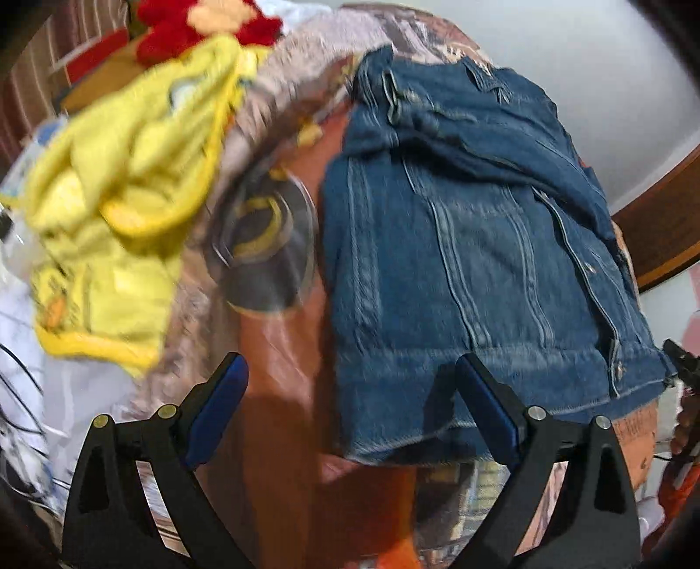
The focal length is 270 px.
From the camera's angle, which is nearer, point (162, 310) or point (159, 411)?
point (159, 411)

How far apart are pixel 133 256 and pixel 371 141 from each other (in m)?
0.213

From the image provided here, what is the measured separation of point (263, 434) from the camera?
0.125 m

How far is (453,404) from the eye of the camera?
0.107 m

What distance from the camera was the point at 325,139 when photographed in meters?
0.220

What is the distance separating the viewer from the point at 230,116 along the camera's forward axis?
0.570 feet

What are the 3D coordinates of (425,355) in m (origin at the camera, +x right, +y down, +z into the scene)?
(0.036, 0.035, 0.121)

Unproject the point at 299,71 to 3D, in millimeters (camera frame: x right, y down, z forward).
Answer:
(-61, -245, 239)

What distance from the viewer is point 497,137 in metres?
0.237

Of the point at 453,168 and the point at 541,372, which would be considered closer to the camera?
the point at 541,372

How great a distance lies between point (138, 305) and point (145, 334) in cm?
2.3

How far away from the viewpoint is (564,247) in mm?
183

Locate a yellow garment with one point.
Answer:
[123,184]

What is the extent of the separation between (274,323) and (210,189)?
117 millimetres

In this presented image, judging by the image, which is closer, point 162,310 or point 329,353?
point 329,353

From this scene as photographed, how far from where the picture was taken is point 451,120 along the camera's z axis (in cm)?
23.0

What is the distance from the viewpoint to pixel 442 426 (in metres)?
0.102

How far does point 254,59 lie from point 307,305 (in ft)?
0.833
